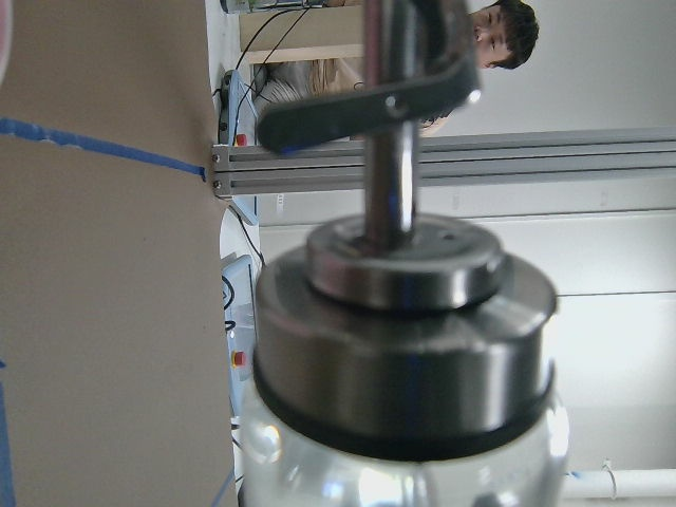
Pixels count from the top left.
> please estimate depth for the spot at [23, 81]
Around 0.286 metres.
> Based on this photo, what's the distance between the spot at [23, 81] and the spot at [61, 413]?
Around 0.205 metres.
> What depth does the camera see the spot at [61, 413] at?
Around 0.310 metres.
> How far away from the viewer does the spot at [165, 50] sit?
Around 0.495 metres.
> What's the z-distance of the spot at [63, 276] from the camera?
Around 0.319 metres.
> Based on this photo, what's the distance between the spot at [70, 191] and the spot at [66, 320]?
Around 0.086 metres.
